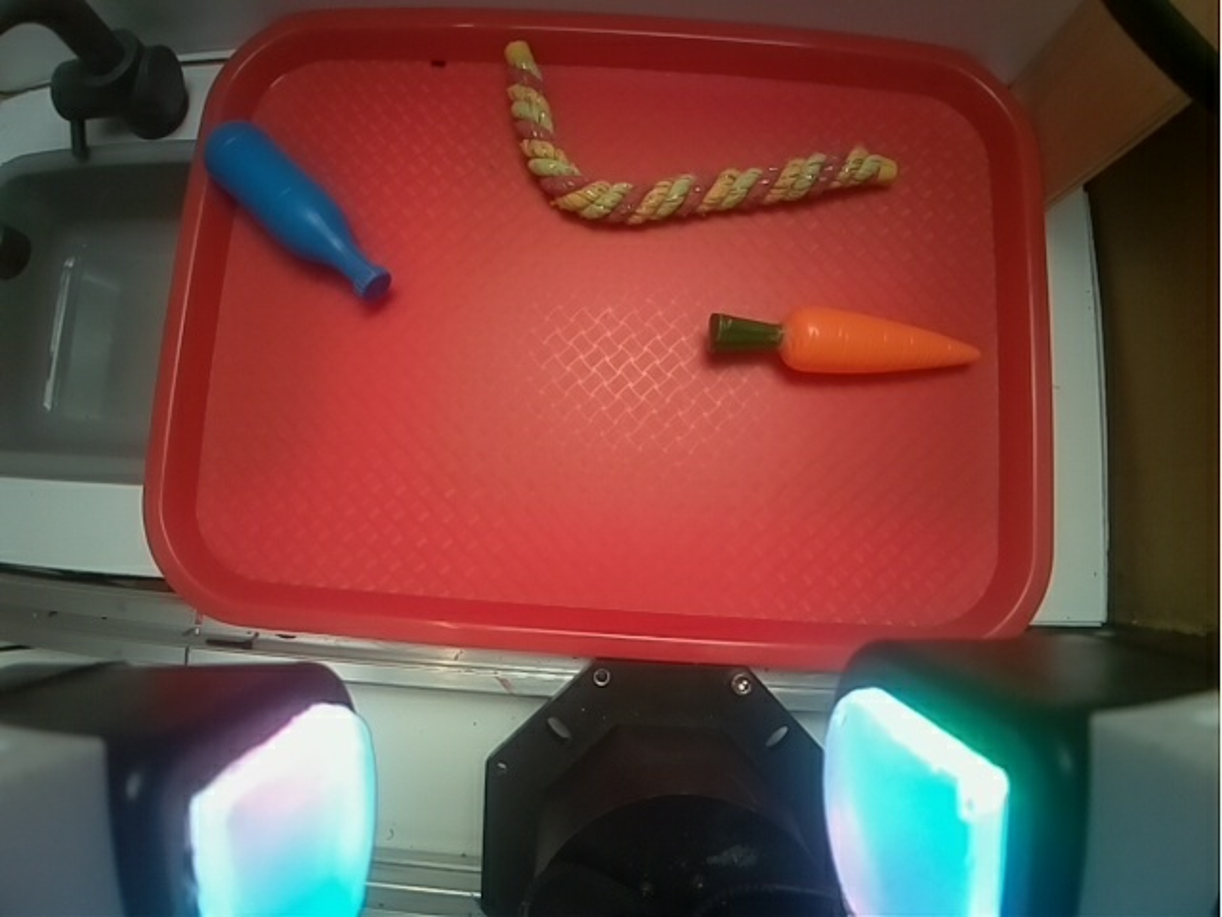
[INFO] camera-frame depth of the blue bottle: 28.3 centimeters.
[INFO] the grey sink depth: 32.4 centimeters.
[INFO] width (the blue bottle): 3.3 centimeters.
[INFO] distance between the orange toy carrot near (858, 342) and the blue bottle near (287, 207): 27.0 centimeters.
